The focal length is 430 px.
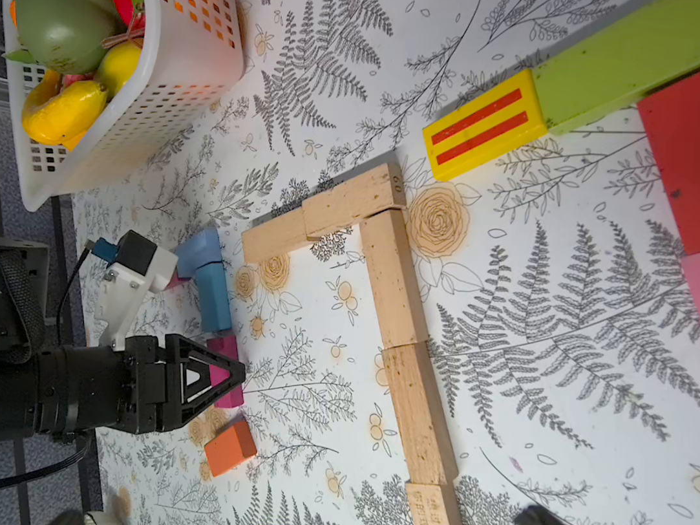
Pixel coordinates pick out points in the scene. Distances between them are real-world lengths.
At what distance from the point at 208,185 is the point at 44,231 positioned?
466 mm

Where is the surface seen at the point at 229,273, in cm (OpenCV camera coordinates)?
(-11.3, 1.1, 39.4)

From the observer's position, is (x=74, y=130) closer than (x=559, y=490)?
No

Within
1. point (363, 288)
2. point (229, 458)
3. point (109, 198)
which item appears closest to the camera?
point (363, 288)

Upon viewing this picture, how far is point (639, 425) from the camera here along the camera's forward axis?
8.12 inches

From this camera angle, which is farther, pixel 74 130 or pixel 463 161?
pixel 74 130

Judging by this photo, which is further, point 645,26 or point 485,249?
point 485,249

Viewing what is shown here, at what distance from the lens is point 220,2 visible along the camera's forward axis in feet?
1.138

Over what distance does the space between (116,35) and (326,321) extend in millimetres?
310

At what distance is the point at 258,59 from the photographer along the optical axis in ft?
1.193

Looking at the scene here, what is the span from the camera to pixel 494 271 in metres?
0.245

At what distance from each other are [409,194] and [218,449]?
0.918ft

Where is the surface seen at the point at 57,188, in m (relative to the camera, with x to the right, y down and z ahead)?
(-0.300, -0.070, 0.413)

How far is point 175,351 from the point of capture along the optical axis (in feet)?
1.030

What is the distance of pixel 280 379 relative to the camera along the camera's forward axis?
1.158 feet

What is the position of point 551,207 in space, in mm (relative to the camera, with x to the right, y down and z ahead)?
(96, -24, 228)

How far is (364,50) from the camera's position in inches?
11.65

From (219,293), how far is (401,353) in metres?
0.200

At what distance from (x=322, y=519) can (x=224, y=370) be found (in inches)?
5.32

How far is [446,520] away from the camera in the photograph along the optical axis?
247 mm

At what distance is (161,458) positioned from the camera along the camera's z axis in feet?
1.601

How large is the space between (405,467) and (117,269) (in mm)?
256

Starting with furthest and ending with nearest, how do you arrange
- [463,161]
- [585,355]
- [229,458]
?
[229,458]
[463,161]
[585,355]
